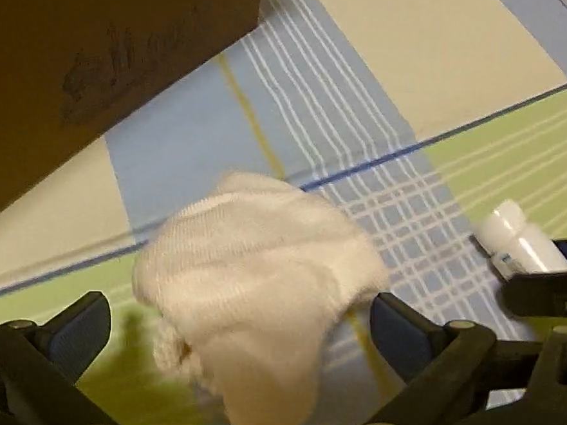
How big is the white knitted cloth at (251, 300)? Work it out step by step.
Physical size ≈ 8.0 cm
Opposite edges: (190, 378), (329, 203)
Size in the image = sqrt((329 - 190)^2 + (378 - 203)^2) = 223 px
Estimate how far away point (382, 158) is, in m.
0.23
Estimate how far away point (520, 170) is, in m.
0.23
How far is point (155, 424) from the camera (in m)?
0.16
